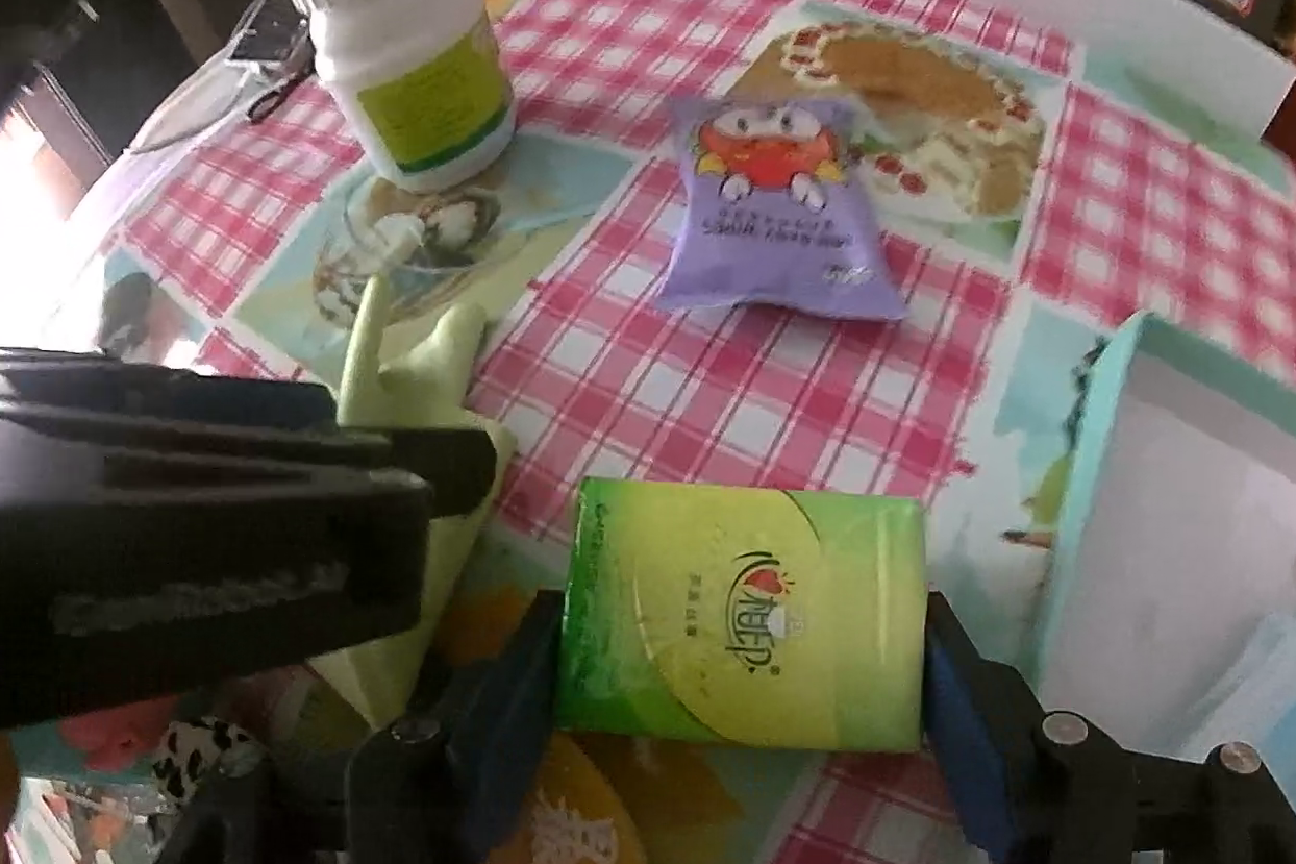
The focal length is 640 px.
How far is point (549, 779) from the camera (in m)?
0.103
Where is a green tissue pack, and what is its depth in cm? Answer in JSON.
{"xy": [742, 616], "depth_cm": 10.1}
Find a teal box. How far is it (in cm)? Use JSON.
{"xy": [1096, 470], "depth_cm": 11.3}
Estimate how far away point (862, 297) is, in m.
0.159
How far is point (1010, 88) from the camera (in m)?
0.207
